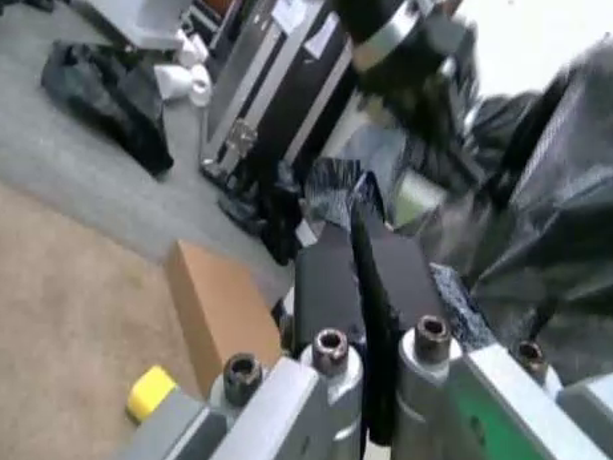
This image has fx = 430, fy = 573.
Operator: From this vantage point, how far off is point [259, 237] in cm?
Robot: From the viewpoint of this photo, point [259, 237] is 129 cm away.
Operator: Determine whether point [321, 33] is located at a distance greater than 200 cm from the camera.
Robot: No
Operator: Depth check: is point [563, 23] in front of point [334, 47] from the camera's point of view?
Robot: Yes
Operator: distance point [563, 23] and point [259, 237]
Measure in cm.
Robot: The vector from point [563, 23] to point [259, 237] has a length of 86 cm.
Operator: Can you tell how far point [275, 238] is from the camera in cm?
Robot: The image puts point [275, 238] at a depth of 127 cm.
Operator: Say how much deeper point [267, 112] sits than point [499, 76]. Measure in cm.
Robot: The range offset of point [267, 112] beyond point [499, 76] is 57 cm.
